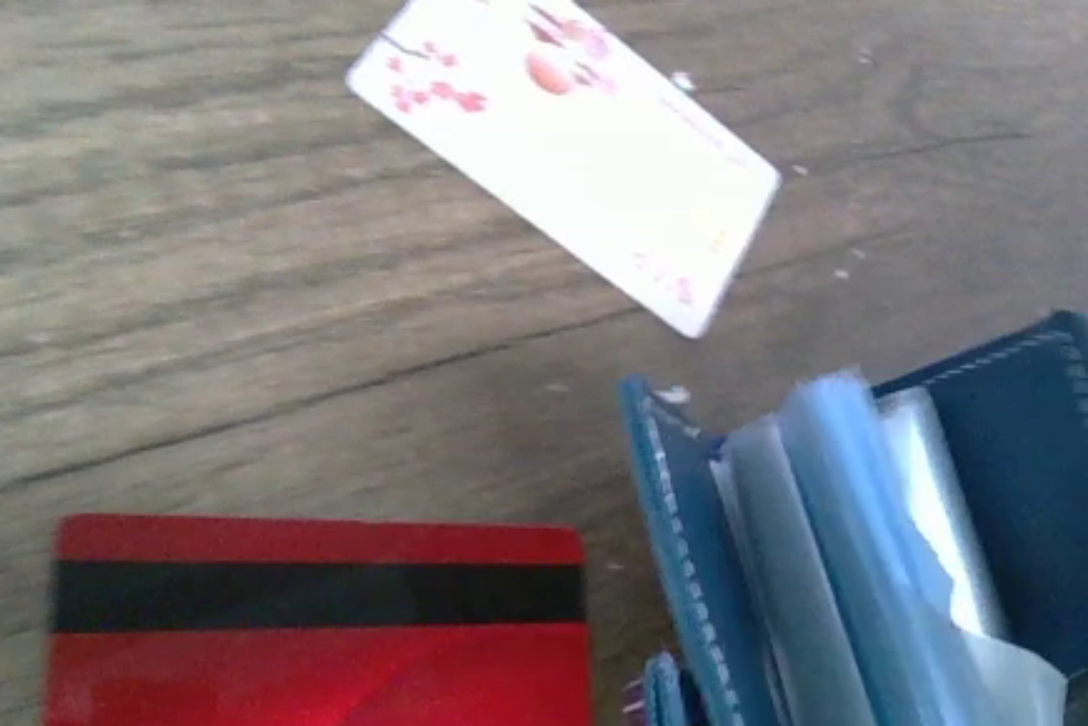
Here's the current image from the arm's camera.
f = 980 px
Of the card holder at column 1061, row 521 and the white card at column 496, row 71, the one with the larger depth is the white card.
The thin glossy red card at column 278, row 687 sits 16 cm from the camera.
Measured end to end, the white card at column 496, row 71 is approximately 9 cm.
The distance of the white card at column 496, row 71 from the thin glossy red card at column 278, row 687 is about 13 cm.
